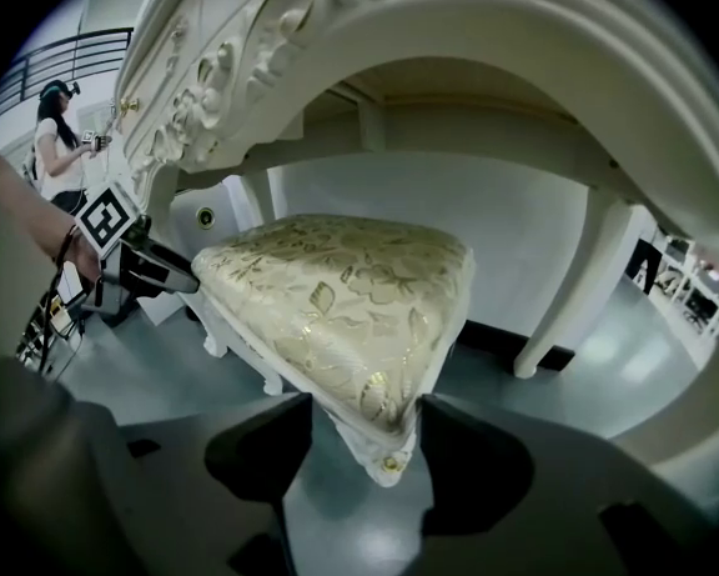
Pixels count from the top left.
Prompt: Is the gap between the camera and the point at (413, 305) smaller than 20 cm? Write 1 for yes and 0 for no.
Response: 1

Prompt: Is the gap between the camera and the point at (417, 331) smaller than 7 cm? Write 1 for yes and 0 for no.
Response: 0

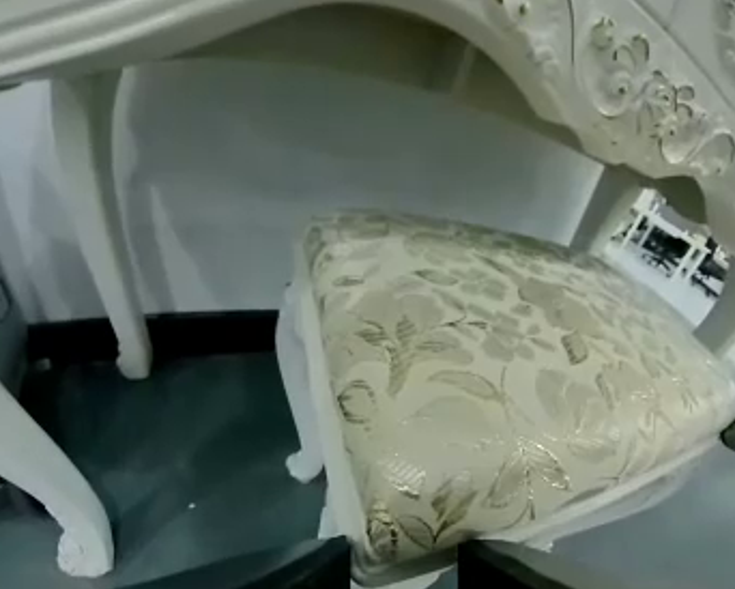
Prompt: Is the gap between the camera and the point at (155, 508) smaller than 10 cm? Write 1 for yes and 0 for no.
Response: 0

Prompt: Is the gap between the camera and the point at (237, 194) smaller than 100 cm? Write 1 for yes and 0 for no.
Response: 1

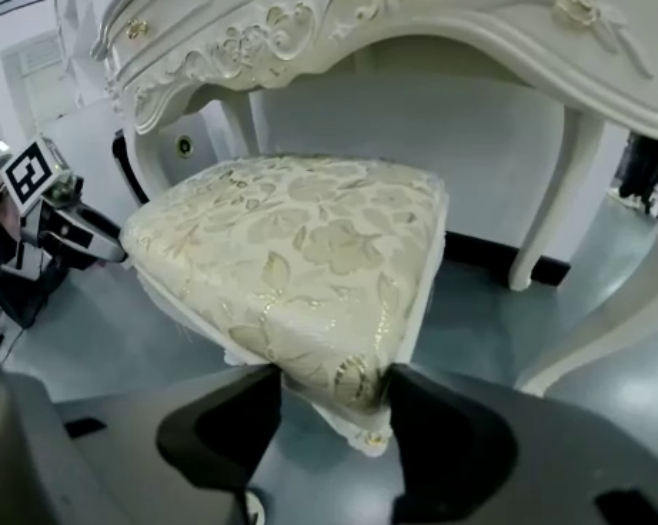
Prompt: Is the gap between the camera and the point at (420, 139) smaller than 20 cm? Write 1 for yes and 0 for no.
Response: 0

Prompt: Is the gap between the camera and the point at (296, 174) smaller than 7 cm? Write 1 for yes and 0 for no.
Response: 0

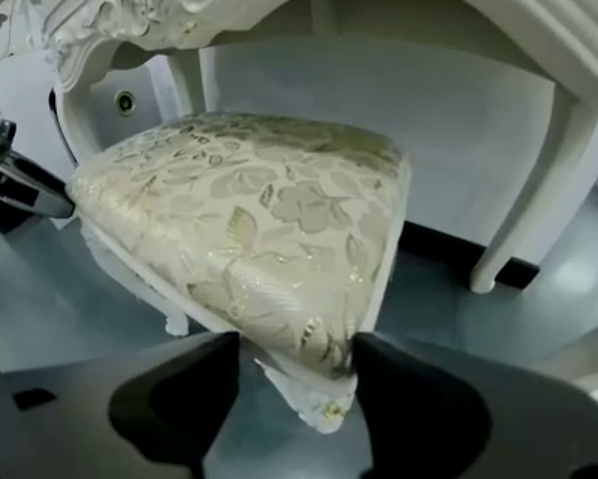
Prompt: Is the gap between the camera and the point at (362, 186) smaller than 6 cm? Write 1 for yes and 0 for no.
Response: 0

Prompt: Is the gap between the camera and the point at (283, 309) smaller than 6 cm? Write 1 for yes and 0 for no.
Response: 0

